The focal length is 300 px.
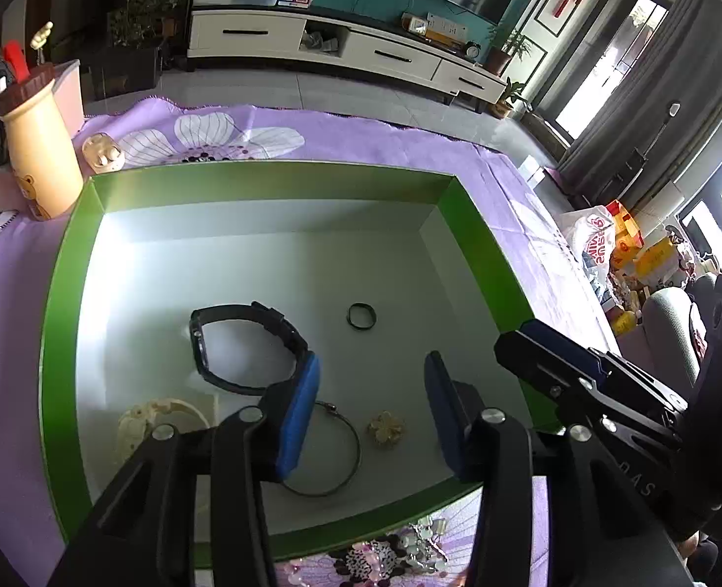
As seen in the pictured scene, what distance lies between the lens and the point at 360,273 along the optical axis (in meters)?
0.238

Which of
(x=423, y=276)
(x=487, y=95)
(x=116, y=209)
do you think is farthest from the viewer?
(x=487, y=95)

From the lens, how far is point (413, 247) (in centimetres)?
26.9

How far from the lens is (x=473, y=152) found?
0.437 metres

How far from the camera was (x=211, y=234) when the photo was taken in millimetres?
208

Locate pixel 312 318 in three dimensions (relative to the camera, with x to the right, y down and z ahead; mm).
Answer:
(-33, 17, 207)

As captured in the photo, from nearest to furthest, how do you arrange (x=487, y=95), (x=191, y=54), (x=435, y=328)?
(x=435, y=328), (x=191, y=54), (x=487, y=95)

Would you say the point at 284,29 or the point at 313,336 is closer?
the point at 313,336

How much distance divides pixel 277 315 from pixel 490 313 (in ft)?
0.487

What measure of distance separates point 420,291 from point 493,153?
381 mm

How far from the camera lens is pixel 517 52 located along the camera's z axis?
4.924 feet

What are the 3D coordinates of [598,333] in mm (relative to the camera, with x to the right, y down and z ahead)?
(315, 57, 311)

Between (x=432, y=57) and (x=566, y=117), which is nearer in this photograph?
(x=432, y=57)

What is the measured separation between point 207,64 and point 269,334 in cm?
171.4

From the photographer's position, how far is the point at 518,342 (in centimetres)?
12.9

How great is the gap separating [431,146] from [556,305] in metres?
0.279

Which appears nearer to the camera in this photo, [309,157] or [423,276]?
[423,276]

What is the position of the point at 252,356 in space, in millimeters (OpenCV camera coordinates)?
(-68, 40, 180)

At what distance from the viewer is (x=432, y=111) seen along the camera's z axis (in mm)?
1574

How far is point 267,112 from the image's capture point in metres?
0.321

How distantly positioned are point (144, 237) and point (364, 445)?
215 millimetres

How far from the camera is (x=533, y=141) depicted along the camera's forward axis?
2040 mm

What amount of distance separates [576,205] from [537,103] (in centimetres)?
118.8
